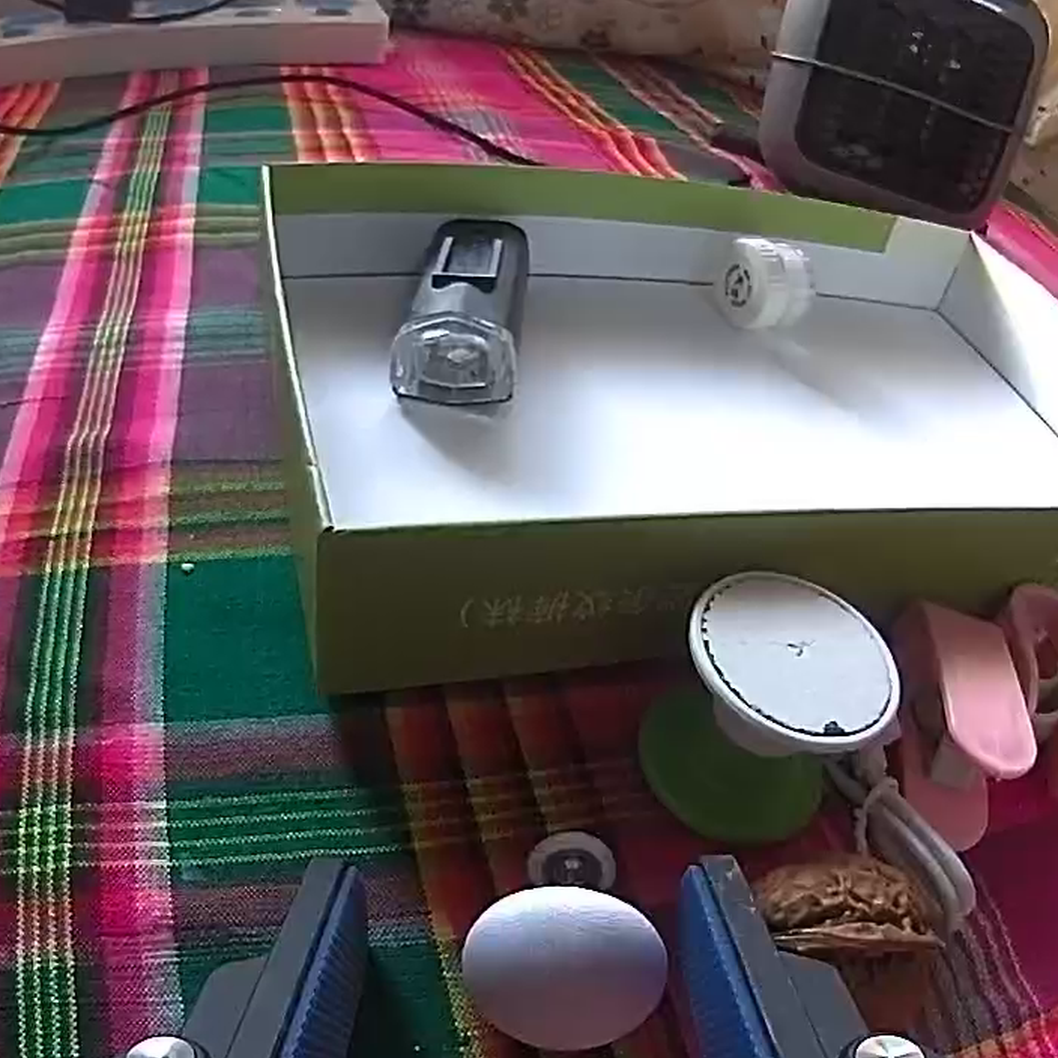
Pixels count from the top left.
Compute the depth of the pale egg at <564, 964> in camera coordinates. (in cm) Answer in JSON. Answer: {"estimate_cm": 10.5}
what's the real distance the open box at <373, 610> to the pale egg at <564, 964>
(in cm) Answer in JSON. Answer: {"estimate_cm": 5.8}
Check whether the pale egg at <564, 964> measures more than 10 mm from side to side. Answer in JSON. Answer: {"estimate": true}
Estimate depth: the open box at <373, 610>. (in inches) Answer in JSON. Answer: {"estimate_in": 5.3}
